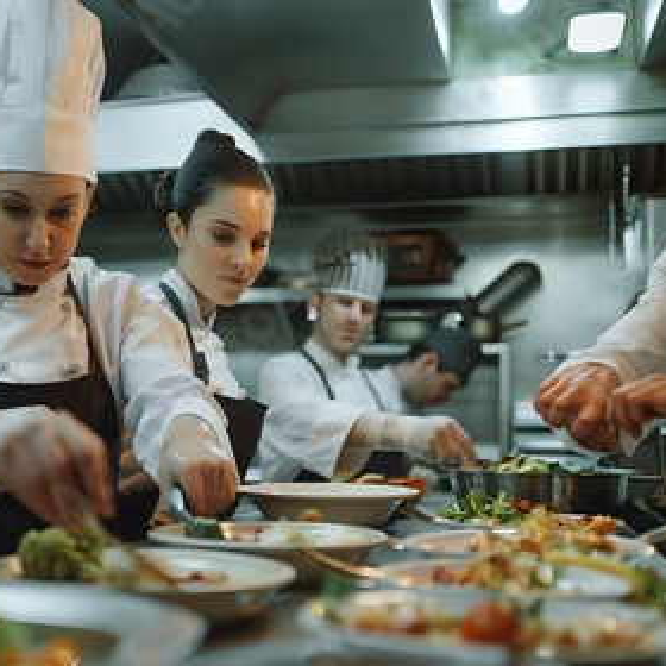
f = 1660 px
Query: What is the Euclidean distance between the spot at pixel (588, 96) and the small dish at (329, 500) (centimeters)?
Result: 228 cm.
Query: Need to know if the white chef hat at (350, 265) is further from the camera than the small dish at (329, 500).
Result: Yes.
Query: Camera-to-chopped vegetable at (63, 555) range (centimeters)?
Result: 141 cm.
